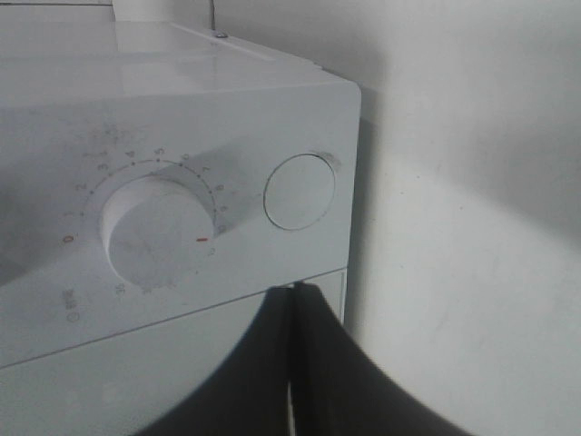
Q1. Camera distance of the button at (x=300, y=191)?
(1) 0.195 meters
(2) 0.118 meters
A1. (1) 0.195 meters

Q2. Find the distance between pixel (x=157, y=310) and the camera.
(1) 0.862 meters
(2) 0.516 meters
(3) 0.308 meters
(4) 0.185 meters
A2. (4) 0.185 meters

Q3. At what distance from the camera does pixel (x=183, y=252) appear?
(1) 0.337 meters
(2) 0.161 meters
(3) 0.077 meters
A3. (2) 0.161 meters

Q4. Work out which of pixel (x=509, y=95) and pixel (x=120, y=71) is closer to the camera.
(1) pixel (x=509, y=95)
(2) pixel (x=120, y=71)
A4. (1) pixel (x=509, y=95)

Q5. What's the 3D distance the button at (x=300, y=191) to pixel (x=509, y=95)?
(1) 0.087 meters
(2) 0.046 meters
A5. (1) 0.087 meters

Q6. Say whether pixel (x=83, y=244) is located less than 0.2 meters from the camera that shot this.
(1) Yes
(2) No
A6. (1) Yes

